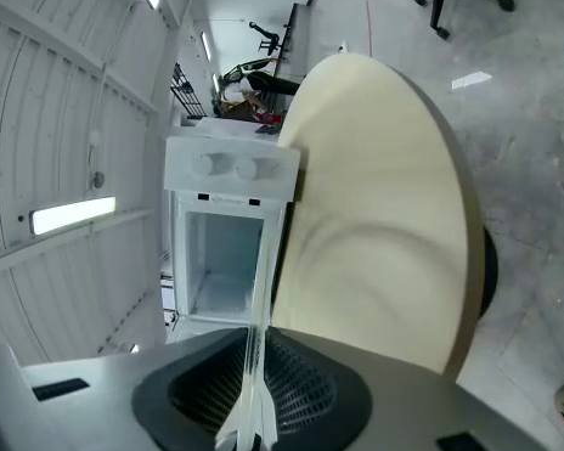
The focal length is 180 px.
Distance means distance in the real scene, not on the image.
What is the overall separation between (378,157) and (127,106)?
3.515 metres

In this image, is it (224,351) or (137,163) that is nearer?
(224,351)

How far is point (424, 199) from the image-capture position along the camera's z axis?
0.340 ft

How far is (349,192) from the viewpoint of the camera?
0.640ft

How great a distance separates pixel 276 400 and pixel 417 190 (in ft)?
0.518

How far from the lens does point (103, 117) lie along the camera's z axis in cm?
156.1

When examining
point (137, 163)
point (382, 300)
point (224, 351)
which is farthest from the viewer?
point (137, 163)

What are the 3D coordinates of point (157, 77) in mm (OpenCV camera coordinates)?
(-2162, -2780, 2391)

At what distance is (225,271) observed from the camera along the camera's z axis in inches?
25.26

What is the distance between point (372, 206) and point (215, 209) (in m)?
0.290

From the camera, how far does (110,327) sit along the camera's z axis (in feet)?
6.104

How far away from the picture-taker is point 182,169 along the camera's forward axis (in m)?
0.287

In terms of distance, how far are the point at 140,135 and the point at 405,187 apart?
12.560ft

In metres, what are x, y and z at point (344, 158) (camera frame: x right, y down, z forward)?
(0.075, -0.079, 0.210)

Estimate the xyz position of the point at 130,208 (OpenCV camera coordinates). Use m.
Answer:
(-2.566, -0.330, 2.523)

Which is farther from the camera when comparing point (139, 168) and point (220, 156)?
point (139, 168)

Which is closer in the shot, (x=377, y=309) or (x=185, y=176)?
(x=377, y=309)

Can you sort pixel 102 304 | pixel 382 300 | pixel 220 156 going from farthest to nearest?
pixel 102 304 → pixel 220 156 → pixel 382 300

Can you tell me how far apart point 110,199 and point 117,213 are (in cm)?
67.3

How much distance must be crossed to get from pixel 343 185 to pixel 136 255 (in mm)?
3839

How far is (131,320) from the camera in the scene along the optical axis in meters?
2.425

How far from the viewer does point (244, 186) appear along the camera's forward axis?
0.321 m

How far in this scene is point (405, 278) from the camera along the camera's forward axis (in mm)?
111
